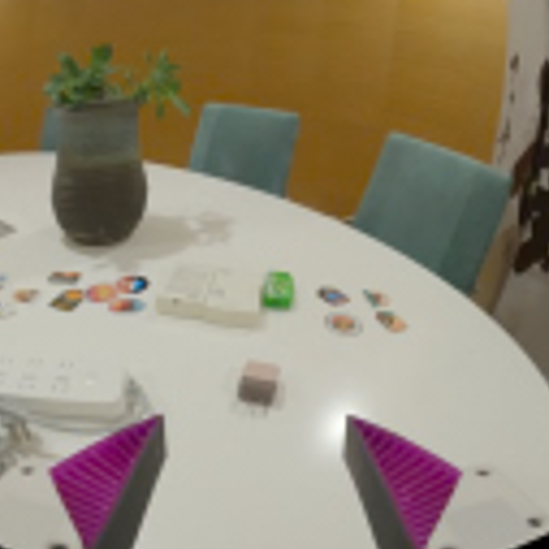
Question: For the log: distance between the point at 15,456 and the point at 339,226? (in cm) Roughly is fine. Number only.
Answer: 84

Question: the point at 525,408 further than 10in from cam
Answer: Yep.

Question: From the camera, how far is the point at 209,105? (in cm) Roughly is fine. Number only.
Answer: 157

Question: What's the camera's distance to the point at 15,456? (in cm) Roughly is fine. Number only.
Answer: 28

